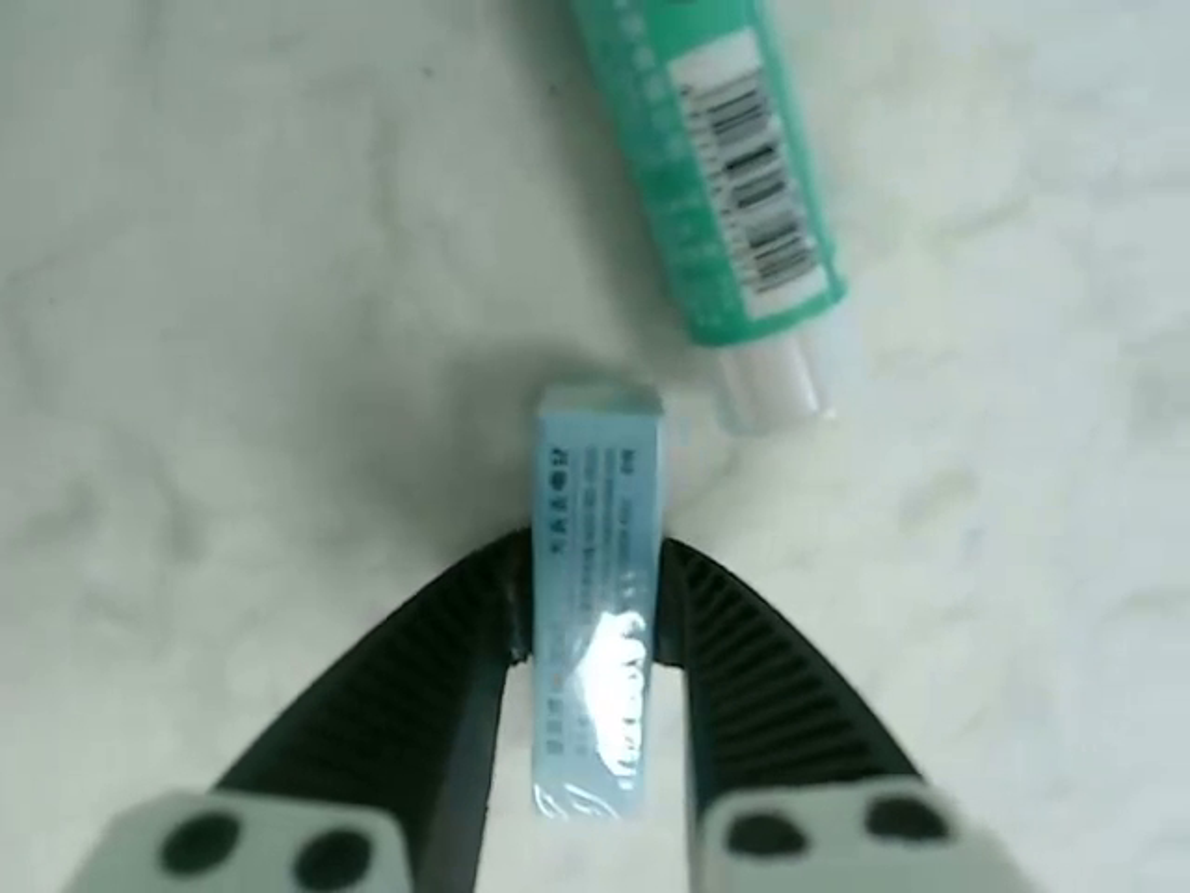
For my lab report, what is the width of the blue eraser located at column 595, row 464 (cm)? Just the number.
1.7
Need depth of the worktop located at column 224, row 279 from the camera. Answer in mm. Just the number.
110
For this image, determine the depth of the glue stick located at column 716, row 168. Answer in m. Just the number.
0.101
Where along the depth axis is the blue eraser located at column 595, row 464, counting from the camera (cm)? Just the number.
11.3
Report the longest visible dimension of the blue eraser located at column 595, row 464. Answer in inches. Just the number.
2.5
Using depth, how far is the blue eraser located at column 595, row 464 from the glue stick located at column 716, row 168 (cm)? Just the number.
4.1
